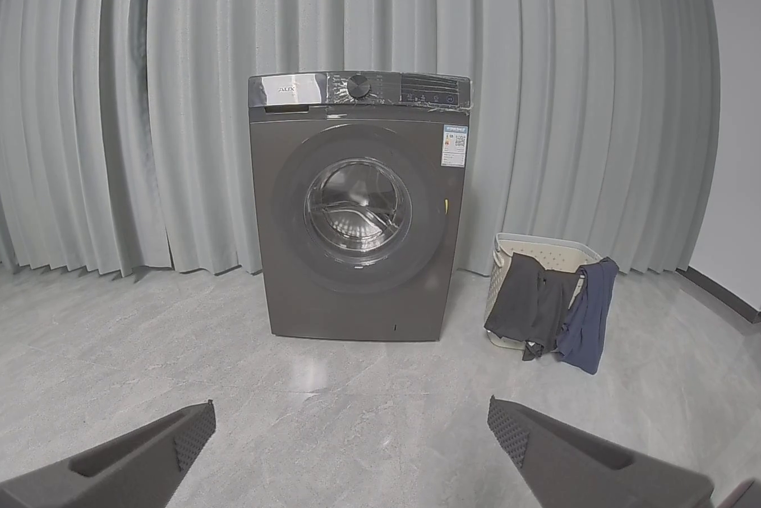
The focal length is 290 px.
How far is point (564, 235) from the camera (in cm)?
135.9
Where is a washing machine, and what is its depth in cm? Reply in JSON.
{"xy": [359, 156], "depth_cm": 71.9}
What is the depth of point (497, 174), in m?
1.22
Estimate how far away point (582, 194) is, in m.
1.26
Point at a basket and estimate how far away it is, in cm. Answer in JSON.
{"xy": [561, 255], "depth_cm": 96.5}
